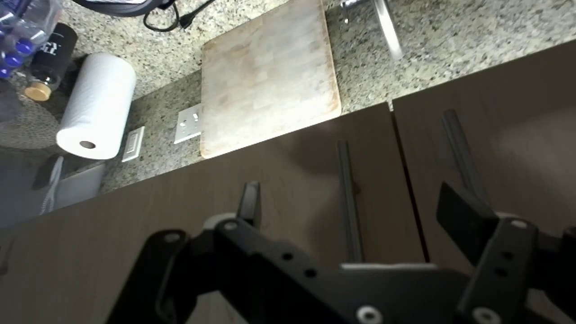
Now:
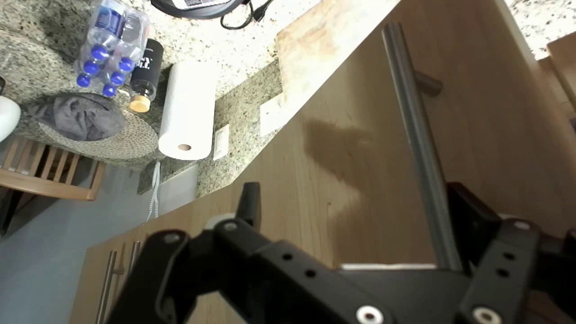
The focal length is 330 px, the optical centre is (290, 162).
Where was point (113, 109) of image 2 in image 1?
[6, 92]
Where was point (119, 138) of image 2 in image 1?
[13, 125]
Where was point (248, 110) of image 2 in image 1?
[166, 114]
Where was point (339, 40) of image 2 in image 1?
[261, 61]
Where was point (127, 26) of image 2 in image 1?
[33, 4]
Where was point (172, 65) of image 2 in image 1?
[86, 55]
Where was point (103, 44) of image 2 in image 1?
[0, 20]
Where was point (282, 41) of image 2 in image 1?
[208, 51]
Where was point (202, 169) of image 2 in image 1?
[108, 170]
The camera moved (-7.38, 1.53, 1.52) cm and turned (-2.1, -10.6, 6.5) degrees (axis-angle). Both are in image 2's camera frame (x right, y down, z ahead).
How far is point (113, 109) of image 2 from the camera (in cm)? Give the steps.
Match in image 1: (6, 92)
Lens distortion: small
Corrected for the turn = (6, 92) rotated by (2.1, 10.6, -6.5) degrees = (92, 115)
Shift in x = 92 − 113 = -21 px
Pixels from centre = 92 − 290 = -198 px
Depth = (focal length × move right − pixels from centre × move ahead) ÷ shift = (330 × (-7.38) − (-198) × 1.52) ÷ (-21) = (-2435.4 − (-300.96)) ÷ (-21) = -2134.44 ÷ (-21) = 101.6 cm
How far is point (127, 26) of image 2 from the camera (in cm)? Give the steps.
Match in image 1: (33, 4)
Lens distortion: small
Corrected for the turn = (33, 4) rotated by (2.1, 10.6, -6.5) degrees = (102, 33)
Shift in x = 102 − 127 = -25 px
Pixels from centre = 102 − 290 = -188 px
Depth = (focal length × move right − pixels from centre × move ahead) ÷ shift = (330 × (-7.38) − (-188) × 1.52) ÷ (-25) = (-2435.4 − (-285.76)) ÷ (-25) = -2149.64 ÷ (-25) = 86.0 cm
